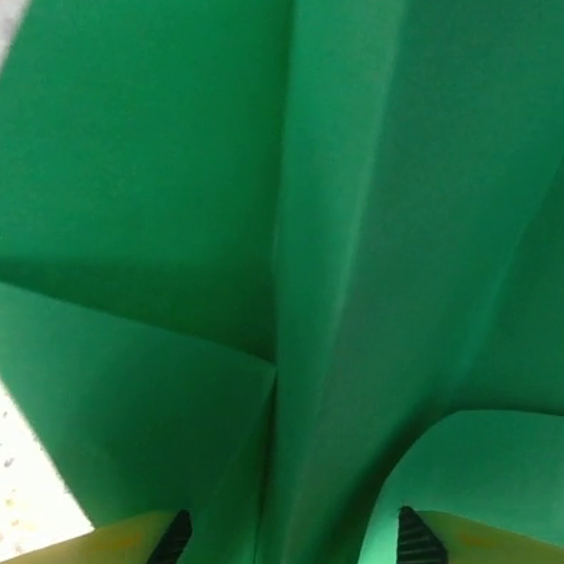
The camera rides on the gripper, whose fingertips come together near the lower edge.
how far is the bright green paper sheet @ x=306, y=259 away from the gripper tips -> 1.8 inches
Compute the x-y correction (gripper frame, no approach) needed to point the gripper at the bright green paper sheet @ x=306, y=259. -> 0.1 inches right; 1.8 inches up
